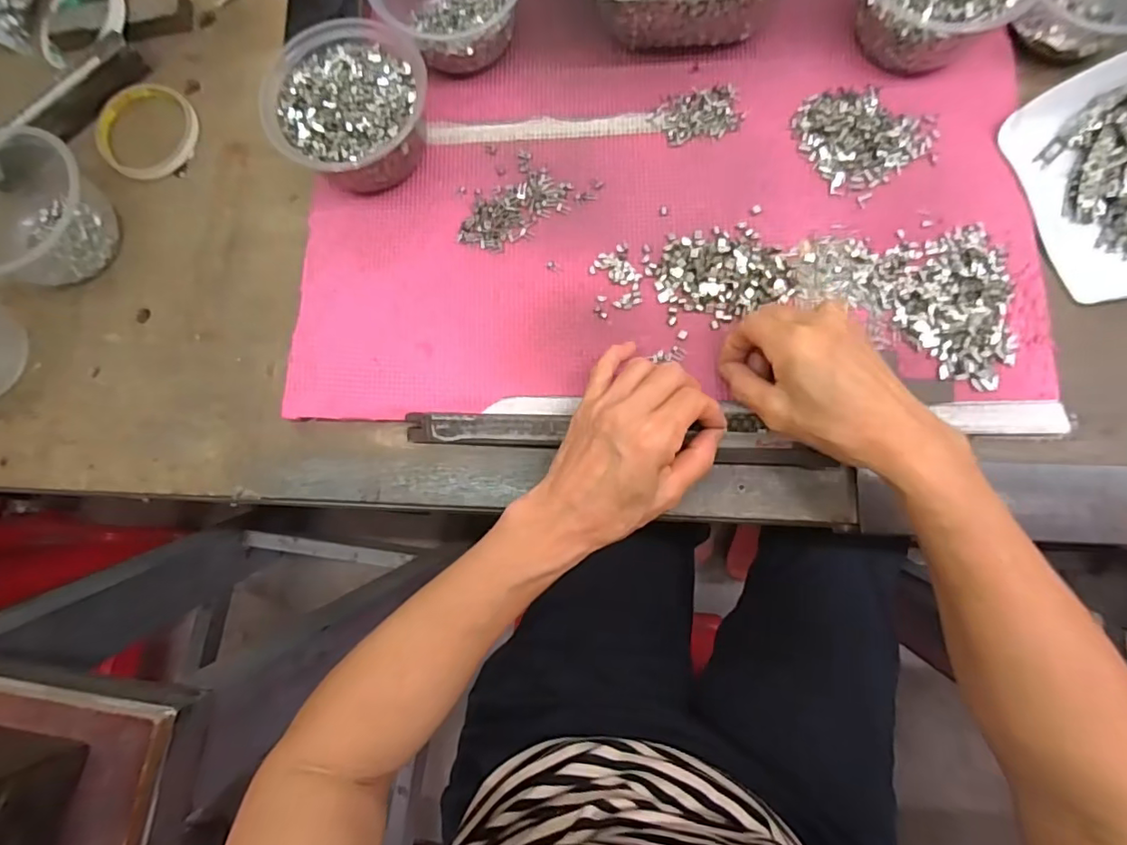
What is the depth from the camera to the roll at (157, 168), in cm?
47.4
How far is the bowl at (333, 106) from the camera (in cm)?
41.8
